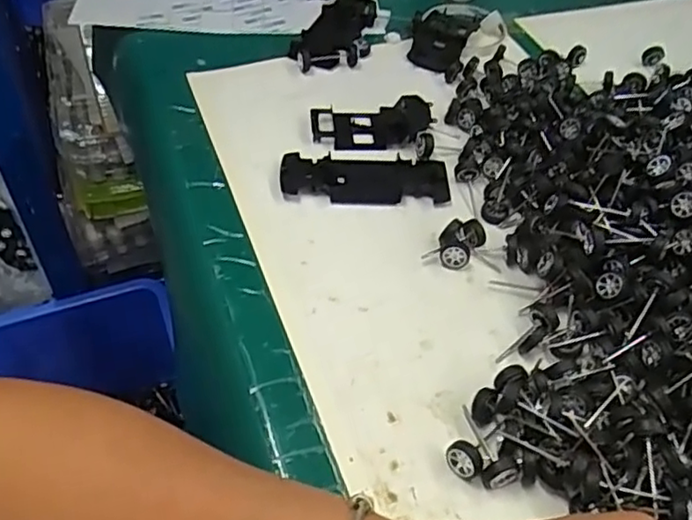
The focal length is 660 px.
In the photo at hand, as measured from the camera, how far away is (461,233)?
45.4 cm

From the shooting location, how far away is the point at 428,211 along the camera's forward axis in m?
0.48

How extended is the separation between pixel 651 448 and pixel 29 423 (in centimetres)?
29.9

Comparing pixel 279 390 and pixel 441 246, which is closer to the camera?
pixel 279 390

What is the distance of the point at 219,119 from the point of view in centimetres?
52.8

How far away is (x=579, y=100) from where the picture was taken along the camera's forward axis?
0.56 m

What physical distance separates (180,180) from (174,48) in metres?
0.18

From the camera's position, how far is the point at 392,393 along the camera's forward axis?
38.3 cm

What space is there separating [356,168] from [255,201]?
8.4 centimetres

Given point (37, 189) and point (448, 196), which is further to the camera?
point (37, 189)

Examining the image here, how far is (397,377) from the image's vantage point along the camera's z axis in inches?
15.36

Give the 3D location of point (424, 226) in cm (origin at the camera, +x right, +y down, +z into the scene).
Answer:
(5.6, -2.4, 47.0)

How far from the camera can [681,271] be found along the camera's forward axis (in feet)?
1.34

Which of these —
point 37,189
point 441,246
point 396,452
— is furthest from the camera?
point 37,189

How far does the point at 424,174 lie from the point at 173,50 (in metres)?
0.27

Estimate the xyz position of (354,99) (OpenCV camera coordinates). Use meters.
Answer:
(0.007, -0.137, 0.561)

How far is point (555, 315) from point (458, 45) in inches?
12.18

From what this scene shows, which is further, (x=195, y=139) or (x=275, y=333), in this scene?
(x=195, y=139)

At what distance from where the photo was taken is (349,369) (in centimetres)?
39.1

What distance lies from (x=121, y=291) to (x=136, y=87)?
42.4 cm

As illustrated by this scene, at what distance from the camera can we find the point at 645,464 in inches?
13.38

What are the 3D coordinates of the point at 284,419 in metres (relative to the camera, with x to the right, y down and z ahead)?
(-0.034, 0.089, 0.367)

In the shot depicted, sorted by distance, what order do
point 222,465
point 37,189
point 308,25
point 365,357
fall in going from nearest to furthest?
1. point 222,465
2. point 365,357
3. point 308,25
4. point 37,189
